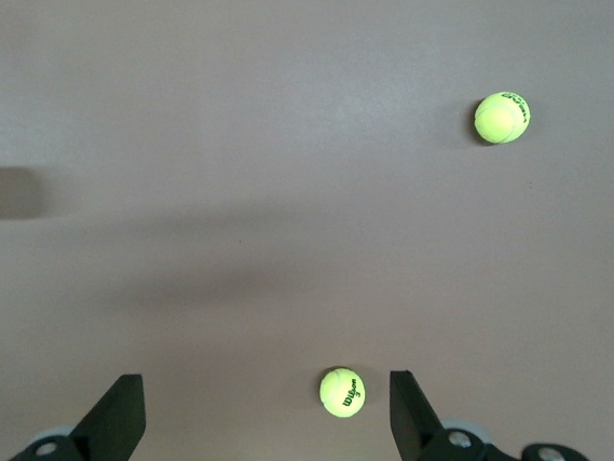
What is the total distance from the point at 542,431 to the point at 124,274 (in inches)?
28.32

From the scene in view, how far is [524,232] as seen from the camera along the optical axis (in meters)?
0.627

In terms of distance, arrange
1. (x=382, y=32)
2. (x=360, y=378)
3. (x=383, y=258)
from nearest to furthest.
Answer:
(x=382, y=32) < (x=383, y=258) < (x=360, y=378)

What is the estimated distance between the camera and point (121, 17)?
560 millimetres

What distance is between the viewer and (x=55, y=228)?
61.9 cm

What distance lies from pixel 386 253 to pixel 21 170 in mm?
558

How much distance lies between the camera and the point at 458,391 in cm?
67.9

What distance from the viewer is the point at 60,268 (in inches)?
24.87

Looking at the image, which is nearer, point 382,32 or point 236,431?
point 382,32

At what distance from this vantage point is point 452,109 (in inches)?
23.20

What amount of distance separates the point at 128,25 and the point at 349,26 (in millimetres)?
303

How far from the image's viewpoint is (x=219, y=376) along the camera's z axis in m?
0.671

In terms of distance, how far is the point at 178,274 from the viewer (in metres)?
0.636

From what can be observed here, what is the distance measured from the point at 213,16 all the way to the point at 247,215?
0.914 ft

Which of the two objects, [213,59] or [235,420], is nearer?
[213,59]

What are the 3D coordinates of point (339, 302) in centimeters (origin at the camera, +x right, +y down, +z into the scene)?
(4.9, 11.1, 64.6)

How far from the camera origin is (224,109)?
0.587m

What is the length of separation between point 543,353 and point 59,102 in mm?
824

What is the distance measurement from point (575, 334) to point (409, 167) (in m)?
0.375

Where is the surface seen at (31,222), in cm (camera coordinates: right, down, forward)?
(-41.8, -1.1, 61.7)

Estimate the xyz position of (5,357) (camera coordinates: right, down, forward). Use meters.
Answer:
(-0.490, 0.207, 0.661)

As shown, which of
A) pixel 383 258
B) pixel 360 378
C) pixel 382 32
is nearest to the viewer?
pixel 382 32

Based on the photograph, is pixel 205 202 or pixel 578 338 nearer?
pixel 205 202
